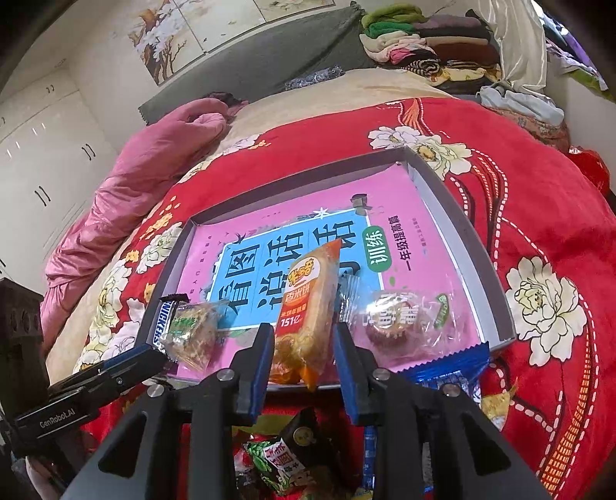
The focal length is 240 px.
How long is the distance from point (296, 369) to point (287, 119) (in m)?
0.72

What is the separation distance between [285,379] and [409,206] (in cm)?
17.9

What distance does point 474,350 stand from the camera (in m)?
0.09

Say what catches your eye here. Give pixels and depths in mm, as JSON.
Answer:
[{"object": "pink book", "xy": [408, 200], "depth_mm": 203}, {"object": "orange rice cracker packet", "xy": [308, 308], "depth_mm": 132}]

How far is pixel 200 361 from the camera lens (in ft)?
0.55

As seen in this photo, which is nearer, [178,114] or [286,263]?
[286,263]

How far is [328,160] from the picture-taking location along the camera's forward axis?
1.059 feet

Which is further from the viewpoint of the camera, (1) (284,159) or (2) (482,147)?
(1) (284,159)

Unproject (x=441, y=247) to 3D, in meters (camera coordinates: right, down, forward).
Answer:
(0.106, -0.016, 0.162)

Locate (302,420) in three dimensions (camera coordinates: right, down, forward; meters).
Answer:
(-0.002, 0.081, 0.108)

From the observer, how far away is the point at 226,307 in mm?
204

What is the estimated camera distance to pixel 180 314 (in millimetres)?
185

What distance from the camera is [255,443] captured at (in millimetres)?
120

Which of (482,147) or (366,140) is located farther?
(366,140)

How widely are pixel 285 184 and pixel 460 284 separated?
218mm

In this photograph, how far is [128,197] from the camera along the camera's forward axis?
0.56 meters

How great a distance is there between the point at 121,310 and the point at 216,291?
0.682ft

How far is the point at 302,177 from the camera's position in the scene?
265mm
